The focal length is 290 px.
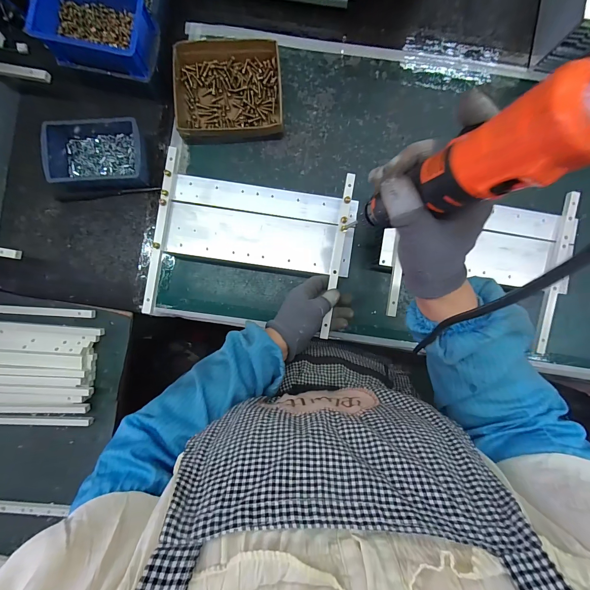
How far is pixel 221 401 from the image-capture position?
0.324 metres

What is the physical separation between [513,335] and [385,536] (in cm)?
20.0

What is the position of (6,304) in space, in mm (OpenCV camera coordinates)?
(-491, 16, 502)

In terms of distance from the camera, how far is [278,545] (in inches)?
6.48

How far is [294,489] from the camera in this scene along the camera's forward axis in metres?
0.186

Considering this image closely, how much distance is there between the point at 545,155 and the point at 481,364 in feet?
0.667

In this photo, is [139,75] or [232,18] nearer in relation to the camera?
[139,75]

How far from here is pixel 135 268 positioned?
505mm

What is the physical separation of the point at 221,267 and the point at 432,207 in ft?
1.203

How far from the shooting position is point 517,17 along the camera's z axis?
51.8 centimetres

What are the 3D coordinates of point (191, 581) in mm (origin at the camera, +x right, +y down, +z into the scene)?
(-52, 145, 149)

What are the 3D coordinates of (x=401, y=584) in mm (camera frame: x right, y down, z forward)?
(56, 152, 155)

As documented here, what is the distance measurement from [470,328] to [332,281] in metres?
0.209

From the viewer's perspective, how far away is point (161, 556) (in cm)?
15.6

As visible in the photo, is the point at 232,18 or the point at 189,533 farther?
the point at 232,18

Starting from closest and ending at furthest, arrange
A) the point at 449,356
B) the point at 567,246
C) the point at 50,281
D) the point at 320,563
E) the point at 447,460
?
1. the point at 320,563
2. the point at 447,460
3. the point at 449,356
4. the point at 567,246
5. the point at 50,281

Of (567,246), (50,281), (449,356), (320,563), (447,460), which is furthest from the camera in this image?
(50,281)

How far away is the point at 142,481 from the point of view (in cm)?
25.9

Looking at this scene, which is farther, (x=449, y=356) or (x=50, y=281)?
(x=50, y=281)

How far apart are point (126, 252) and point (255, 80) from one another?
36.2cm

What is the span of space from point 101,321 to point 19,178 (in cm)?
28.2

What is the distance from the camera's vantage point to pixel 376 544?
0.172 meters

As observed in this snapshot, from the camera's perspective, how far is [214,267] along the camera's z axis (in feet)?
1.646
